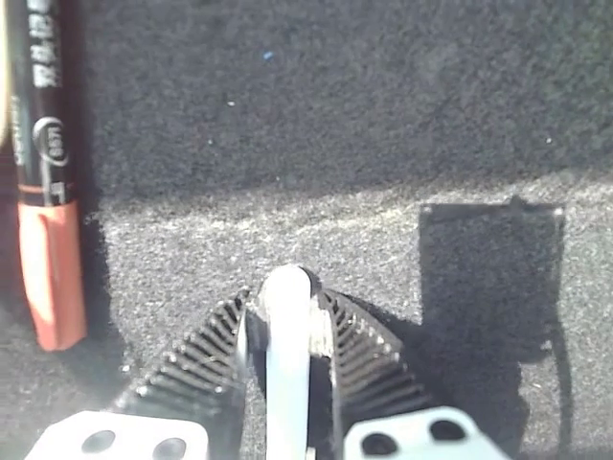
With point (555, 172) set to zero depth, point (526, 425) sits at 1 inch.
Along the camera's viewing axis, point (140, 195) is 5 inches out.
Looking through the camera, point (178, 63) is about 4 inches away.
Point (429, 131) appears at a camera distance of 4 inches.
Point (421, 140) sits 5 inches from the camera.
